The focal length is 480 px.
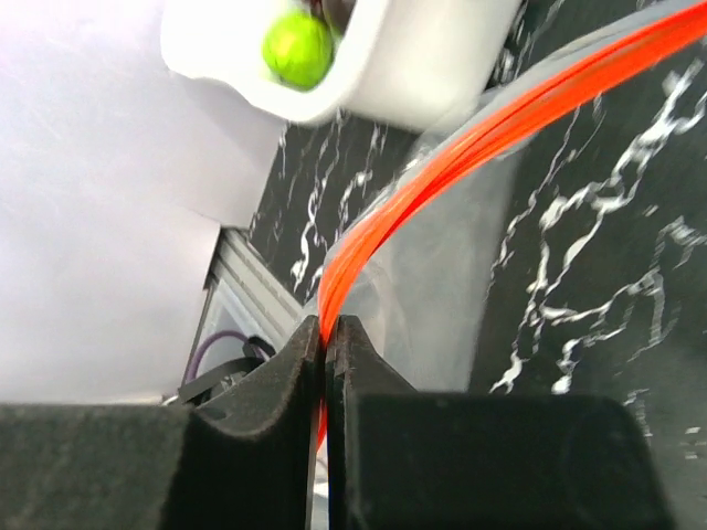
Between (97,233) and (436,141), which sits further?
(97,233)

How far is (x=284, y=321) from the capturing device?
532mm

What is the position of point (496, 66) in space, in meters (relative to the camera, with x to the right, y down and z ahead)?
(0.105, -0.146, 0.352)

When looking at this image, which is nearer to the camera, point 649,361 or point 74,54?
point 649,361

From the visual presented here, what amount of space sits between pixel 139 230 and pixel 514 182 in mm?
449

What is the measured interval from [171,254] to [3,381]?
24.6 centimetres

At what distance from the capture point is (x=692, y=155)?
255 millimetres

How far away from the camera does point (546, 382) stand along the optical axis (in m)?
0.304

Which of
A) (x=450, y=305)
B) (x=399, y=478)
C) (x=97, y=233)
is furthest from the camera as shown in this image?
(x=97, y=233)

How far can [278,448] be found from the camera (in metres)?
0.066

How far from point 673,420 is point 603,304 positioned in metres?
0.071

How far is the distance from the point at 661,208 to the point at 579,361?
0.100m

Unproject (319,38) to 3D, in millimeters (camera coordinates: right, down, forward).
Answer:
(-33, -219, 463)

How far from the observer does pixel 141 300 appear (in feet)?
2.068

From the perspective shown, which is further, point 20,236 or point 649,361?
point 20,236

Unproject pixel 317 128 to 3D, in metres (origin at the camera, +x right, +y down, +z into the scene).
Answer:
(-0.038, -0.145, 0.512)

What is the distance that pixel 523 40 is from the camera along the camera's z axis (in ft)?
1.108

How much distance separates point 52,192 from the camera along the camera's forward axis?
1.671 ft

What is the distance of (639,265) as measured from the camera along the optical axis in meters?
0.271

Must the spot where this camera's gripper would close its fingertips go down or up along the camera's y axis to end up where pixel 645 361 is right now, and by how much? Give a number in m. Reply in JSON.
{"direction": "down", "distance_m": 0.035}

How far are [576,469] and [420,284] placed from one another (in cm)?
32.1

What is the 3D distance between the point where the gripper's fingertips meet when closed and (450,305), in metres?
0.208

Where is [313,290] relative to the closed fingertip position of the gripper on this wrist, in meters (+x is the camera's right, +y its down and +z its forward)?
(-0.034, 0.008, 0.346)

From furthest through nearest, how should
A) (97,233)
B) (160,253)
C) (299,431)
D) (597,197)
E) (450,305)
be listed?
1. (160,253)
2. (97,233)
3. (450,305)
4. (597,197)
5. (299,431)

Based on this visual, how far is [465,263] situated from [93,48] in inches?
16.59

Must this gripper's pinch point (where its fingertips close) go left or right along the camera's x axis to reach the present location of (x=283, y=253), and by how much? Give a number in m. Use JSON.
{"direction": "left", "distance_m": 0.071}

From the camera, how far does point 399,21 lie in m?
0.264
